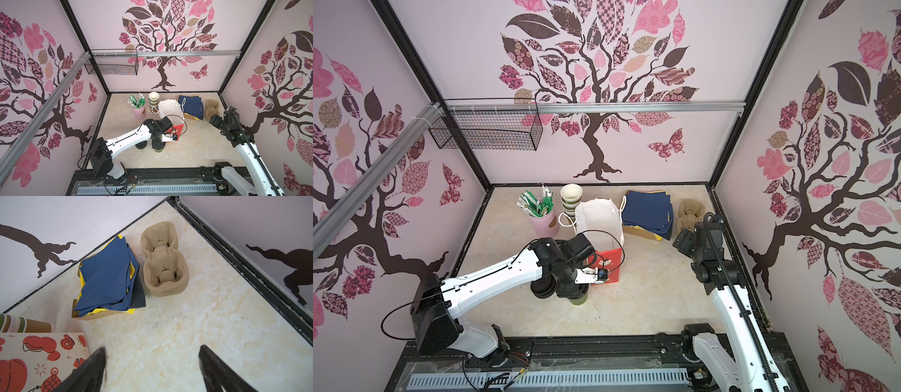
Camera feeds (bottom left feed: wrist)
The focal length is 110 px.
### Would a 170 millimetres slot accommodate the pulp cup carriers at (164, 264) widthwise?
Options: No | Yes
Yes

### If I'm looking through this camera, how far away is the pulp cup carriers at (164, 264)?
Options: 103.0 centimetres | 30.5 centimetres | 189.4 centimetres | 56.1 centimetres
30.5 centimetres

